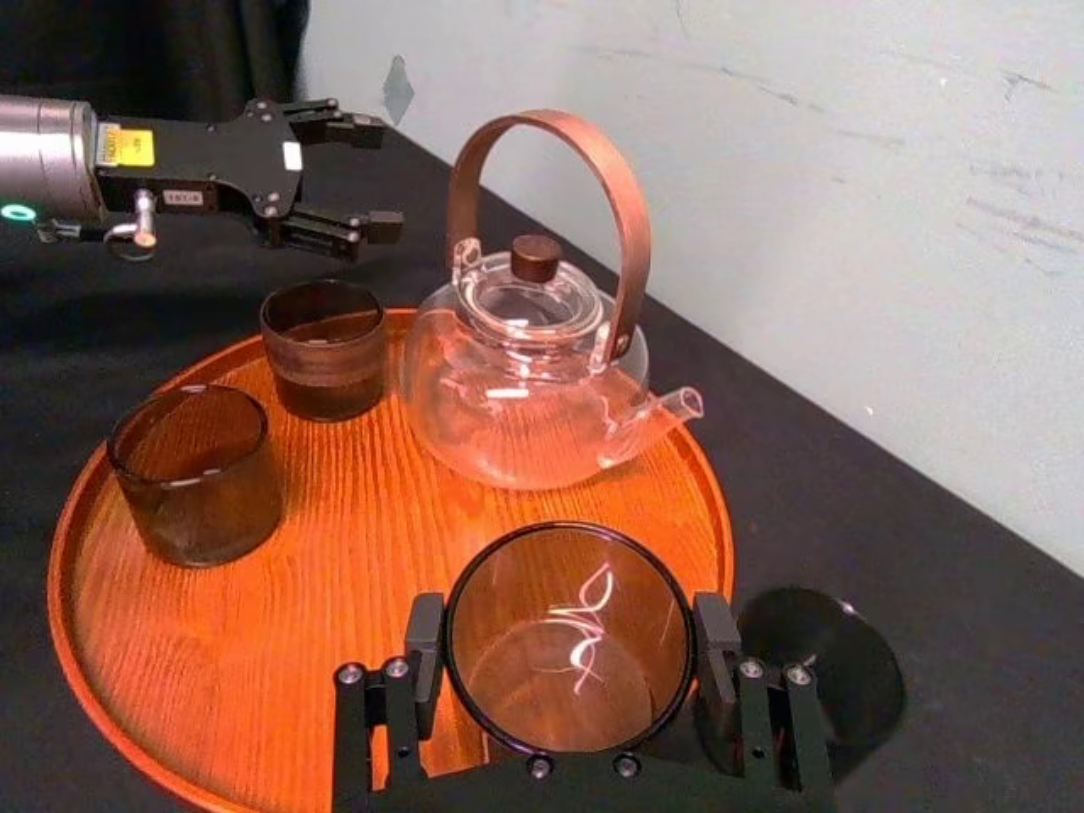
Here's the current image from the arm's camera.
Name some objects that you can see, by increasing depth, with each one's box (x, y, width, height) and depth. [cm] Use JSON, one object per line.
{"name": "round wooden tray", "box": [47, 337, 688, 474], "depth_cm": 27.3}
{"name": "glass teapot", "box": [400, 110, 303, 379], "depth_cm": 33.8}

